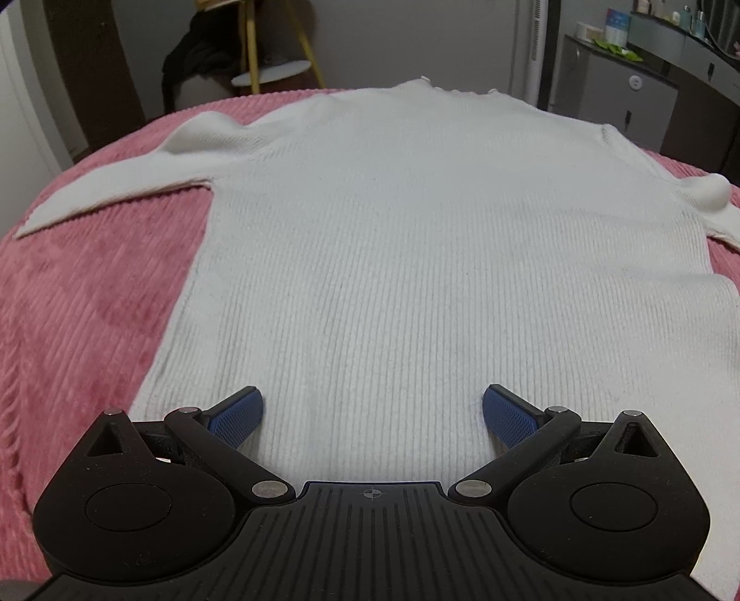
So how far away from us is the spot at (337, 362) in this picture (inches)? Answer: 6 in
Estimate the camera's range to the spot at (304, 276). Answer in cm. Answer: 19 cm
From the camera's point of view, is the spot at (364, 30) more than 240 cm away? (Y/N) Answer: N
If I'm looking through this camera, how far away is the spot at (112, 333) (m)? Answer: 0.19 m
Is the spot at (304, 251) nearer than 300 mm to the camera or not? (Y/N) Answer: Y
